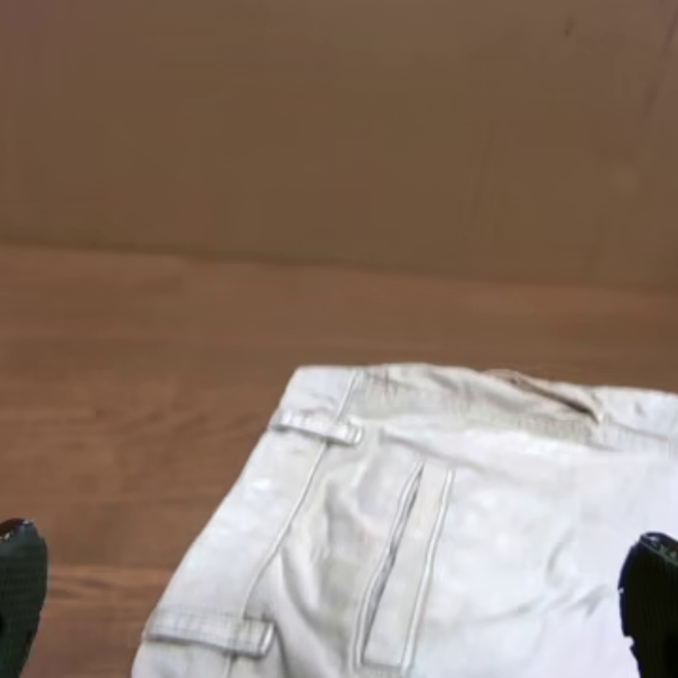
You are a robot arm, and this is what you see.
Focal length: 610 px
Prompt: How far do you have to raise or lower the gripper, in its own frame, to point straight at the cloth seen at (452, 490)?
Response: 14.2 centimetres down

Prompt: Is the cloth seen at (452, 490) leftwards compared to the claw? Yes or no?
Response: no

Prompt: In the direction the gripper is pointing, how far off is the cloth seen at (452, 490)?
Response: around 18.6 centimetres

